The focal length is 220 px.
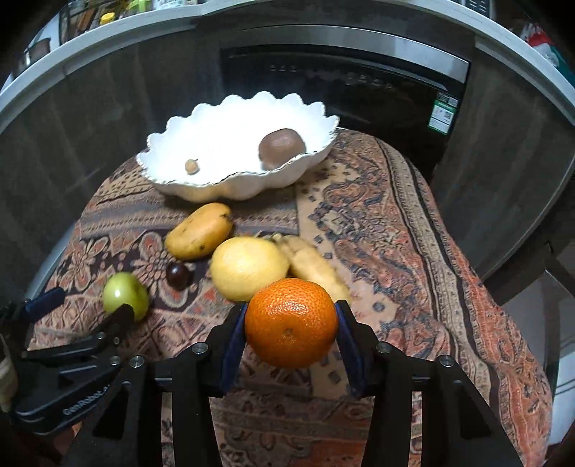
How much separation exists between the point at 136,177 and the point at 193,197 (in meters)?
0.212

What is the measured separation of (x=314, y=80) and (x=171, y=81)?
14.20 inches

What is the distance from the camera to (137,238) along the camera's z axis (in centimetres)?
23.2

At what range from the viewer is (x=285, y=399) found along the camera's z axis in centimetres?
13.7

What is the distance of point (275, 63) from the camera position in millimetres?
388

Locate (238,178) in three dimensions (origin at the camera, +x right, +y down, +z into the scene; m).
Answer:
(-0.047, -0.062, 0.191)

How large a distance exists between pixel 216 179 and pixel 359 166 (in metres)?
0.210

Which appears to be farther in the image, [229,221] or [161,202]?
[161,202]

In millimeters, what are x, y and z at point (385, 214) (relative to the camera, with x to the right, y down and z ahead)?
(115, -39, 249)

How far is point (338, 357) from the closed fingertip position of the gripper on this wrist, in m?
0.069

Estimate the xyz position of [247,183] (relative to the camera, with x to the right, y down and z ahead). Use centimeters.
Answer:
(-4.1, -6.1, 20.3)

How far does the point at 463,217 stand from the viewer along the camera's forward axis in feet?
1.414

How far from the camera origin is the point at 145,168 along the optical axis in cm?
22.9

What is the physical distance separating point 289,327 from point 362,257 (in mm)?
141

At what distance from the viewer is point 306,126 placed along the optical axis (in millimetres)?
315

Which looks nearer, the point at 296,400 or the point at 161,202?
the point at 296,400

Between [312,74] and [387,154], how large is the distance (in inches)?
10.13

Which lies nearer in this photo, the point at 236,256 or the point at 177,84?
the point at 236,256

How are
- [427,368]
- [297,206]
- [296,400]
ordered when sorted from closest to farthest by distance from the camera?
[427,368] → [296,400] → [297,206]

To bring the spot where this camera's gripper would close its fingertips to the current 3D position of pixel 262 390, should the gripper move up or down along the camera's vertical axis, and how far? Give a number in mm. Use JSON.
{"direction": "down", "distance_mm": 72}

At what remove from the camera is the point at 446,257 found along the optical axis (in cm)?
20.9

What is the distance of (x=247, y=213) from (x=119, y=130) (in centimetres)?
42.0

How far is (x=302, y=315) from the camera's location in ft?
0.308

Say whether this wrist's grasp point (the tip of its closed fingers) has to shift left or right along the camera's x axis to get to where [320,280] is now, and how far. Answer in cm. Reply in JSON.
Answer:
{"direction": "right", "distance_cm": 2.3}

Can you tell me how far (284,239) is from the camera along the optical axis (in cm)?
20.8

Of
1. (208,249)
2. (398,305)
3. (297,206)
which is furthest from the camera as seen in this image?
(297,206)

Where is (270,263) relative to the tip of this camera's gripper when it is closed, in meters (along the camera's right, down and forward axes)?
(-0.016, -0.024, 0.037)
